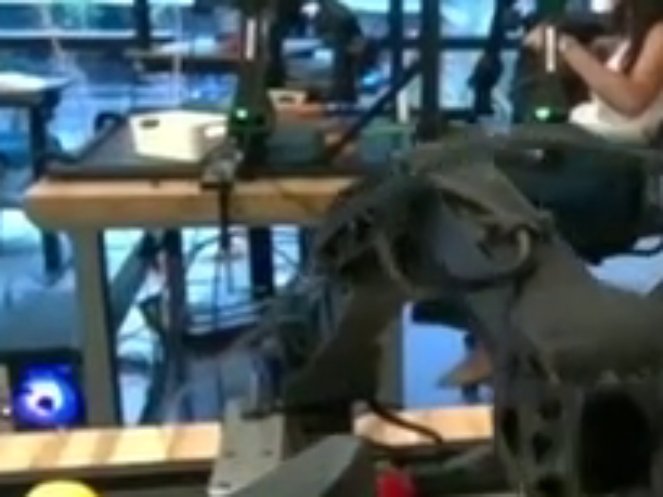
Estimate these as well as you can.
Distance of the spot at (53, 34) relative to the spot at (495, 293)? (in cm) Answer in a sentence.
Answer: In the real scene, the spot at (495, 293) and the spot at (53, 34) are separated by 379.8 centimetres, point to point.
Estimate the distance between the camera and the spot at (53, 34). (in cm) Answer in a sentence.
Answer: The distance from the camera to the spot at (53, 34) is 399.7 centimetres.
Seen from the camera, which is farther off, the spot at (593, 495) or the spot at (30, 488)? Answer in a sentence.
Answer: Comparing the spot at (593, 495) with the spot at (30, 488), the object at greater depth is the spot at (30, 488).
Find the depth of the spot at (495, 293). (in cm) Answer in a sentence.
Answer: In this image, the depth of the spot at (495, 293) is roughly 41.4 centimetres.
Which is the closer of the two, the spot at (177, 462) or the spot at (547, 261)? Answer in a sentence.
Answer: Out of the spot at (177, 462) and the spot at (547, 261), closest to the camera is the spot at (547, 261).
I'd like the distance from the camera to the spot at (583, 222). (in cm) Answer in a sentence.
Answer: The photo places the spot at (583, 222) at a depth of 264.2 centimetres.
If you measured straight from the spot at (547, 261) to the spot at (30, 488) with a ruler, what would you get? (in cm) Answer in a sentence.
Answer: The distance separating the spot at (547, 261) and the spot at (30, 488) is roughly 59.6 centimetres.
